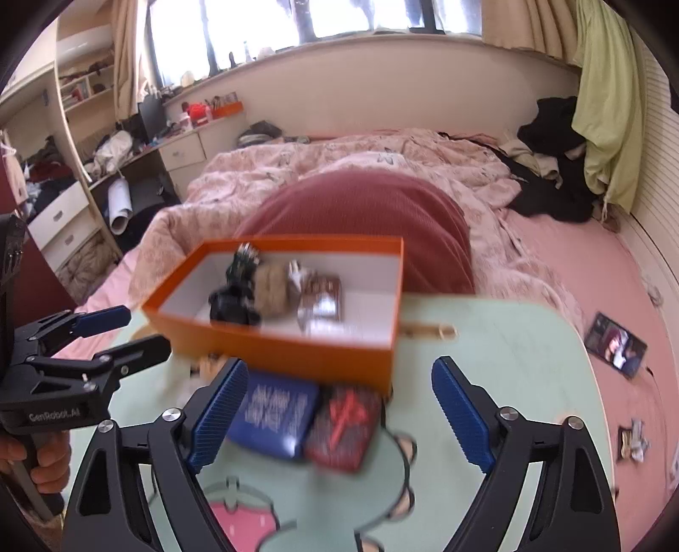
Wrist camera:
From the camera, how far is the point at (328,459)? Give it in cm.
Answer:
approximately 13.6 cm
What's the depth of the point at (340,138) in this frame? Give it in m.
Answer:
approximately 0.970 m
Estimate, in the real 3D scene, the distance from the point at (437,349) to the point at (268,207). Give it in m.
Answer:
approximately 0.272 m
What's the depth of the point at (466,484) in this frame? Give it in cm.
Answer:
approximately 12.6 cm
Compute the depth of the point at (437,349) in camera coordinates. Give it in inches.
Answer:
approximately 8.5 in
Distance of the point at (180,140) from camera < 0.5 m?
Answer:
no
